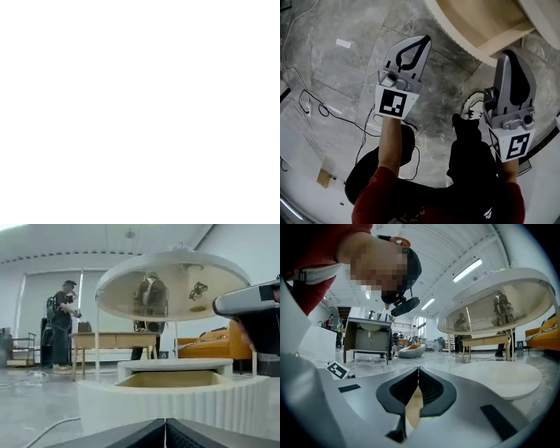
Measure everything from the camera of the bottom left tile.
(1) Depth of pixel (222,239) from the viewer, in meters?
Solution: 2.04 m
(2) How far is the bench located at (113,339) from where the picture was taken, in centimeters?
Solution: 139 cm
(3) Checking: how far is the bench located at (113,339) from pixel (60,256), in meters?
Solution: 3.52 m
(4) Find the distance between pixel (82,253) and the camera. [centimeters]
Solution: 354 cm
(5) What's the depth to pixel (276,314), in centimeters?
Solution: 12 cm
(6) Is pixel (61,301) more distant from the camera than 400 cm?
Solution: no
